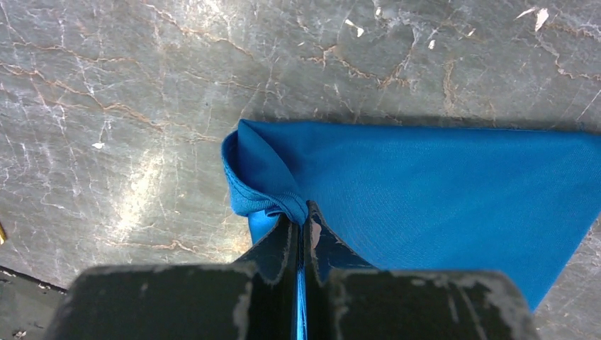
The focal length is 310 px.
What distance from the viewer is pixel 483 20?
12.4cm

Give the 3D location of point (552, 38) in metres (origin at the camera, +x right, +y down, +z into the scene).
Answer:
(0.103, -0.055, 0.126)

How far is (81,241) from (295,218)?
18.8cm

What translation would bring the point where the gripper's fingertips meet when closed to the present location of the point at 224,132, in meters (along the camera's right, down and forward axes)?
(-0.041, -0.039, 0.011)

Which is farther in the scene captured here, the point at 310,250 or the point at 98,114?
the point at 98,114

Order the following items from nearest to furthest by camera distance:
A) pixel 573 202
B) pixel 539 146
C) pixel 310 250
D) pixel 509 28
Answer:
pixel 310 250 < pixel 509 28 < pixel 539 146 < pixel 573 202

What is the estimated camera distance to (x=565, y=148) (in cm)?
14.9

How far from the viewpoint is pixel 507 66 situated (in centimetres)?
13.4

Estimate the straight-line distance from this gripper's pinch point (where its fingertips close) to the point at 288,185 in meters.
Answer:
0.013

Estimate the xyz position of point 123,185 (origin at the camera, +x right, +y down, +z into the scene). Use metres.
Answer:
(-0.111, 0.009, 0.185)

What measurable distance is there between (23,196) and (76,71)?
0.108 meters

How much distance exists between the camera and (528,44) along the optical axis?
12.8cm

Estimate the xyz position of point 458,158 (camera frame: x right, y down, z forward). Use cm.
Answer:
(8.2, -0.7, 16.2)

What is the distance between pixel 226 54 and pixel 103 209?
137 millimetres

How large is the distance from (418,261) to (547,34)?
14.6 centimetres

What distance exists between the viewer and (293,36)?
133 millimetres

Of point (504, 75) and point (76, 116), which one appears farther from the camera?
point (76, 116)

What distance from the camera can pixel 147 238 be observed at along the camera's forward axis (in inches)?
8.27

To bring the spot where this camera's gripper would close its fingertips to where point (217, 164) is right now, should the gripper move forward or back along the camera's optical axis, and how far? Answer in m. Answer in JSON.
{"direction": "forward", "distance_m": 0.023}

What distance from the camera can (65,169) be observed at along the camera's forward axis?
0.596 feet

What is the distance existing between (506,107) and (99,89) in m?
0.199

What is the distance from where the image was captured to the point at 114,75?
5.81 inches

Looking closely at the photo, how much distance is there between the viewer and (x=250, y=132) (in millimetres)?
153

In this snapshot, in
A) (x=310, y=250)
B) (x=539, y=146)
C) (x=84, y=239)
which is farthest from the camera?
(x=84, y=239)

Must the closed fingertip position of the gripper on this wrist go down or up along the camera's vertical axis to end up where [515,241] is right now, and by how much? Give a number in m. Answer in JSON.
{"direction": "down", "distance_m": 0.027}

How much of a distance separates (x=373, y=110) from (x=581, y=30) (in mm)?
88
